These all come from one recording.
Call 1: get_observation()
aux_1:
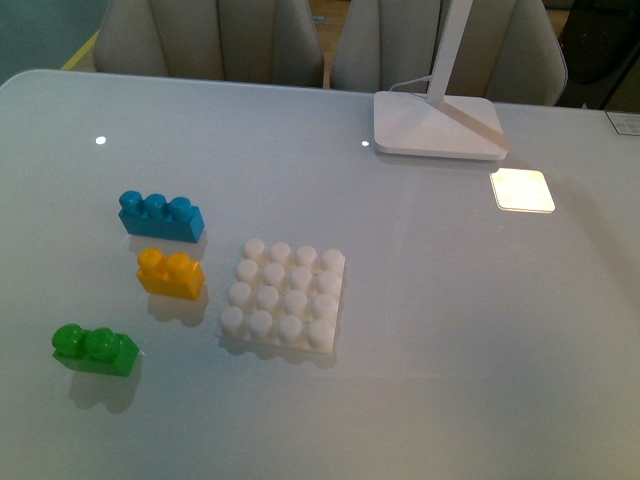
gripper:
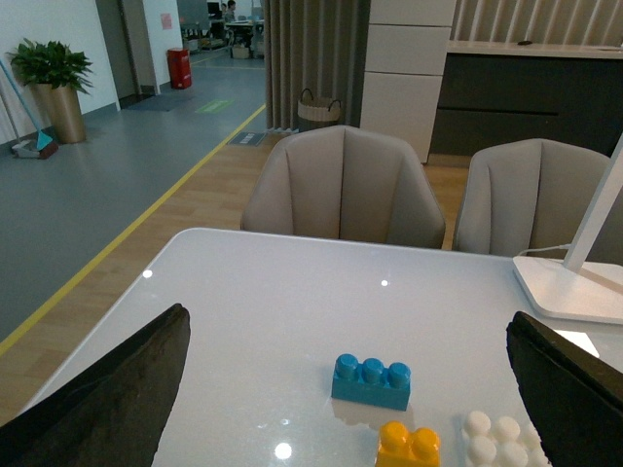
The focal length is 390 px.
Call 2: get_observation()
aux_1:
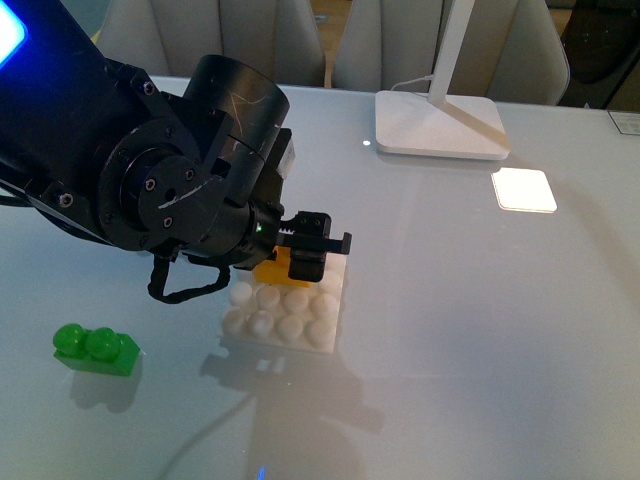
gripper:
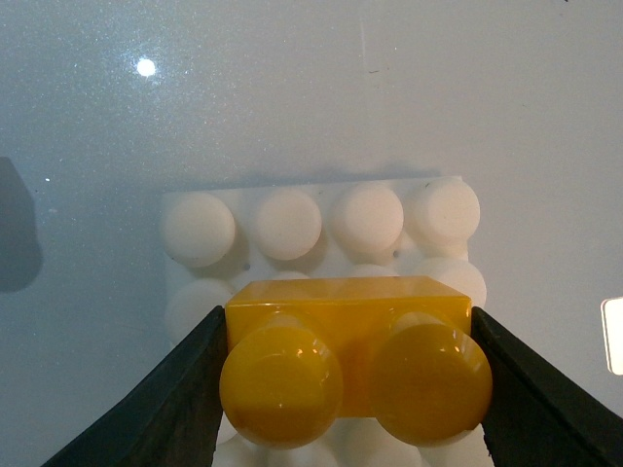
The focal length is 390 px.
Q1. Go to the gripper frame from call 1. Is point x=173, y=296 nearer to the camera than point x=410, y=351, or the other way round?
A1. Point x=410, y=351.

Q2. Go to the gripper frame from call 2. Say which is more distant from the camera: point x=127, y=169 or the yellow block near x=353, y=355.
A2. Point x=127, y=169.

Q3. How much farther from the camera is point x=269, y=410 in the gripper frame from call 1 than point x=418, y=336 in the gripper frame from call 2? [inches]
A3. 16.0 inches.

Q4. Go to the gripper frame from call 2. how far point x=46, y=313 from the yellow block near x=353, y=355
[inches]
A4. 5.2 inches.

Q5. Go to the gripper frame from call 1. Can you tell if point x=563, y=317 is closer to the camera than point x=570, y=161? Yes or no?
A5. Yes.

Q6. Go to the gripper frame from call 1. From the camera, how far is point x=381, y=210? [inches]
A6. 35.7 inches.

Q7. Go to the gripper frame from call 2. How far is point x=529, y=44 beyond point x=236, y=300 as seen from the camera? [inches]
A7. 3.3 inches.

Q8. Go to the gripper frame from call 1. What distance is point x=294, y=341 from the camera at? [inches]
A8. 23.3 inches.

